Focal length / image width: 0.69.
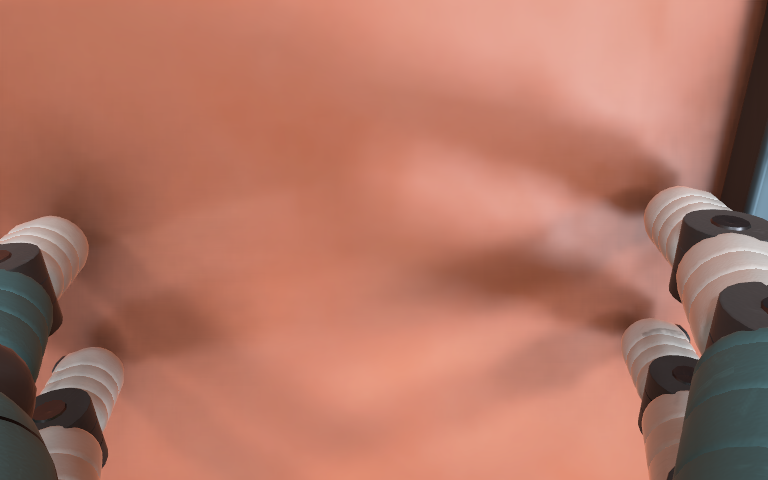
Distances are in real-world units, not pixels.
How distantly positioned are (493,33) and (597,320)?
85mm

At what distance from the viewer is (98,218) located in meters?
0.14

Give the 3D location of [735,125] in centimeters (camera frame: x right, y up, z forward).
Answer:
(8.6, 2.8, 13.1)

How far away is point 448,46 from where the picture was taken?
121mm

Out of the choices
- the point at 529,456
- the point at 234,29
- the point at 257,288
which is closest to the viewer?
the point at 234,29

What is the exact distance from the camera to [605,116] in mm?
129

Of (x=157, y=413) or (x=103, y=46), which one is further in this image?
(x=157, y=413)

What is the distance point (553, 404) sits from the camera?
0.543 feet

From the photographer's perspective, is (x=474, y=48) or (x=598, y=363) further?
(x=598, y=363)

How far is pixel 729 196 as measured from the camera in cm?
13.4

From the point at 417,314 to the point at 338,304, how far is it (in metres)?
0.02

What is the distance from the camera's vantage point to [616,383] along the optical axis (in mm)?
163

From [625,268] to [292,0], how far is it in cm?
10.9

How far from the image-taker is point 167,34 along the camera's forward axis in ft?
0.39

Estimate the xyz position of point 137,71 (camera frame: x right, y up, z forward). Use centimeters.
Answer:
(-5.6, 3.8, 12.1)

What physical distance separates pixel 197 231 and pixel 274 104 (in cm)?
3.9

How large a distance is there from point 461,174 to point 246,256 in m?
0.06

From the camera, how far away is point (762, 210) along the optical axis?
5.03 inches

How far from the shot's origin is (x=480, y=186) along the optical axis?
13.5 centimetres

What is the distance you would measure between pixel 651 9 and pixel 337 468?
0.16 metres

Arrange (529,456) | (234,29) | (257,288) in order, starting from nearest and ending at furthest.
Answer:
(234,29) → (257,288) → (529,456)

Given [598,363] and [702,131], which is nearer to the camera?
[702,131]

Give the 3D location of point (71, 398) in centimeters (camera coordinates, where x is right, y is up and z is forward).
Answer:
(-7.0, -3.5, 11.9)
